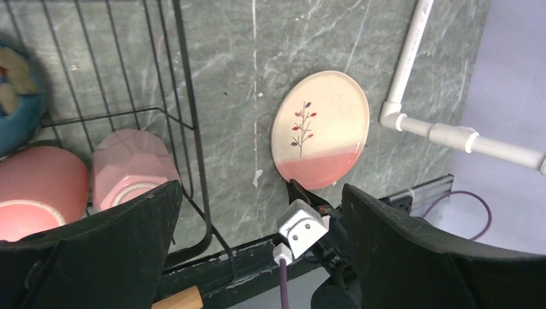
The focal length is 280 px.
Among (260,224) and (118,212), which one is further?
(260,224)

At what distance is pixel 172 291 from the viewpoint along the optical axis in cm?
44.0

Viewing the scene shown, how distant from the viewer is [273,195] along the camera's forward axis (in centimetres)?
48.5

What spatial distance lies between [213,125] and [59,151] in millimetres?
179

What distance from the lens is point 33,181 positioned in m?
0.22

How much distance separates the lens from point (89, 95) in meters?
0.31

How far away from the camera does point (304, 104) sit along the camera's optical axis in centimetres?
44.8

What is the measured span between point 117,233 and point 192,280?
0.41 m

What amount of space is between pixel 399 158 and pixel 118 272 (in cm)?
64.5

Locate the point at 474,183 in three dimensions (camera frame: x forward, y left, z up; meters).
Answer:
(0.743, -0.546, -0.073)

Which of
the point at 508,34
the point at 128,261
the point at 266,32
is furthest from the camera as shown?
the point at 508,34

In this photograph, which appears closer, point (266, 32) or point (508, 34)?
point (266, 32)

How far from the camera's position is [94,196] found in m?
0.24

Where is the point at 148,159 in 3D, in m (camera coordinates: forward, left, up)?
(0.251, 0.112, -0.003)

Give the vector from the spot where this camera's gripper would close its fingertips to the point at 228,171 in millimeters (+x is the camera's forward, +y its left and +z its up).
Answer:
(277, 61, -6)

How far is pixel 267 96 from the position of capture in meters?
0.42

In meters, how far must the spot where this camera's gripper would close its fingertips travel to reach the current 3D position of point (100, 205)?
0.16

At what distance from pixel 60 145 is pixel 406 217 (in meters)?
0.36

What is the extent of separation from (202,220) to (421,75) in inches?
20.71

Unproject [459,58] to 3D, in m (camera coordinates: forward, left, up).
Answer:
(0.634, -0.432, 0.225)

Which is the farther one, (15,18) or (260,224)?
(260,224)

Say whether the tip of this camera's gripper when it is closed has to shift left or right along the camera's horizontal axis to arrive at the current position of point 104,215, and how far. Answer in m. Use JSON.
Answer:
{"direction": "left", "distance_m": 0.051}

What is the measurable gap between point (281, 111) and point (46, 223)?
1.030ft

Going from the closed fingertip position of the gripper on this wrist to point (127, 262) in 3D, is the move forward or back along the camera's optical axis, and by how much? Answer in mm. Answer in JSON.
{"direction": "back", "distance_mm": 55}

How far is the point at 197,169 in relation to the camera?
401 mm

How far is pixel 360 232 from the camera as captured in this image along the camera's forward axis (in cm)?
11.8

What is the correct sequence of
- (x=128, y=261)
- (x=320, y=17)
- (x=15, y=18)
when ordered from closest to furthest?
(x=128, y=261) → (x=15, y=18) → (x=320, y=17)
